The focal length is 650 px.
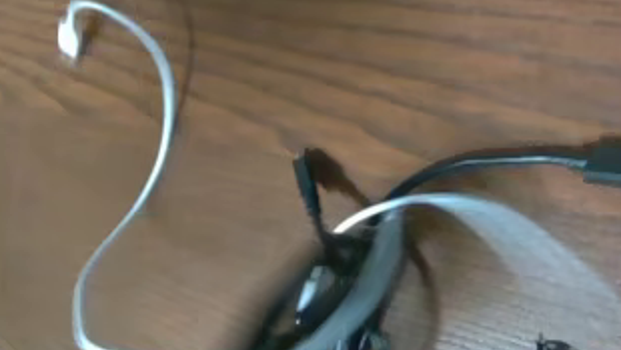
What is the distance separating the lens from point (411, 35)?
0.916ft

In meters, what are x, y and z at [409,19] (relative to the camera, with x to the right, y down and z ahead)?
(0.041, -0.066, 0.281)

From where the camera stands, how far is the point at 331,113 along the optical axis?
296 millimetres

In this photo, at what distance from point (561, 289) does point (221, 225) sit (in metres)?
0.160

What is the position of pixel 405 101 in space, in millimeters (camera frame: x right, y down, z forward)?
(39, -31, 277)

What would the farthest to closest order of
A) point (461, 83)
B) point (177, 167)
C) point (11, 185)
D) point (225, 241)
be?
point (11, 185)
point (177, 167)
point (225, 241)
point (461, 83)

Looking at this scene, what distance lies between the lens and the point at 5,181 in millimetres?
429

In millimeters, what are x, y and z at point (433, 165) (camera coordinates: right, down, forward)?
(49, -4, 267)

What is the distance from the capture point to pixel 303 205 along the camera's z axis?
0.980 ft

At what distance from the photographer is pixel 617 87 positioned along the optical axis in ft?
0.773

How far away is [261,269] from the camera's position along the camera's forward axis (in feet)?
1.010

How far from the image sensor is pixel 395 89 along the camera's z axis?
28.1 centimetres

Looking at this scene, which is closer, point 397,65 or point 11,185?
point 397,65

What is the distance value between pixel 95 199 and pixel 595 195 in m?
0.268

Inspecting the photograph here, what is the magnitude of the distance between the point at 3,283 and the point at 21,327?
0.036 metres

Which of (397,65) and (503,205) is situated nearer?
(503,205)

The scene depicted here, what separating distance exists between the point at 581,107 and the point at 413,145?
2.54 inches

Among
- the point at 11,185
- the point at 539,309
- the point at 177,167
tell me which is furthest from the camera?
the point at 11,185

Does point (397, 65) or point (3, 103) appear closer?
point (397, 65)

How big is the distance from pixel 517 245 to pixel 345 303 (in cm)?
7.2

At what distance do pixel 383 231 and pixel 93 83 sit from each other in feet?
0.703

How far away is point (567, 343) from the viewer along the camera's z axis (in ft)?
0.770

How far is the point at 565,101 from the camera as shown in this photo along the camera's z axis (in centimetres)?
24.4
